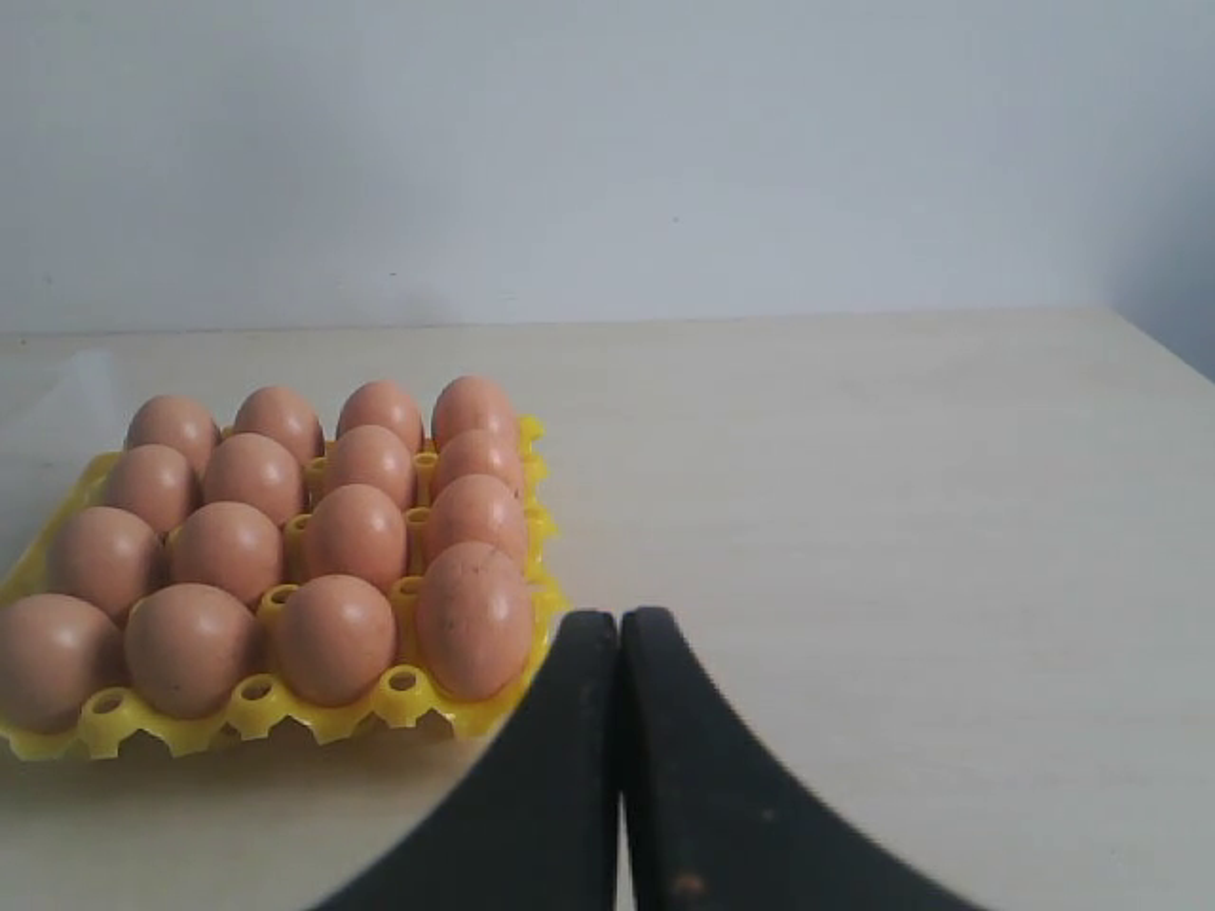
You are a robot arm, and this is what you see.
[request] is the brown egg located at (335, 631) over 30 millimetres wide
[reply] Yes.
